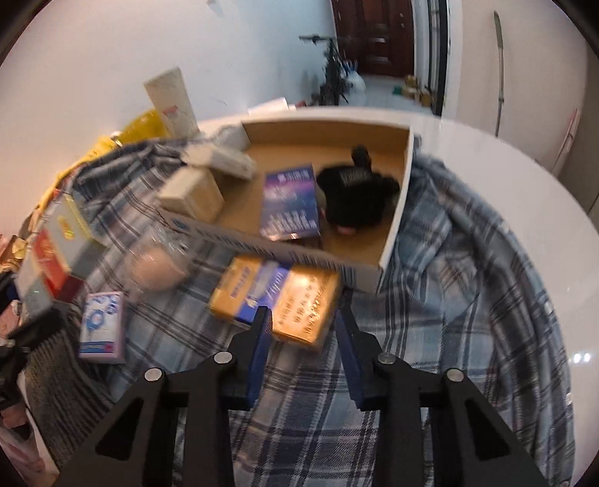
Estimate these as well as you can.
Relative to the camera, point (208, 279) is deeper than point (154, 264) by 28 mm.
The z-distance from the camera to point (381, 177) is 178 mm.
Looking through the camera, point (242, 92) is about 1203 mm away.
By my estimate, point (394, 284) is 152 mm from the camera.
Between point (427, 128) and point (147, 425), the nearer to the camera turns out to be point (147, 425).
In the real scene, point (242, 92) and point (427, 128) are separated by 1274 mm, point to point.
Point (381, 177) and point (154, 264) sit about 202 mm from each other.
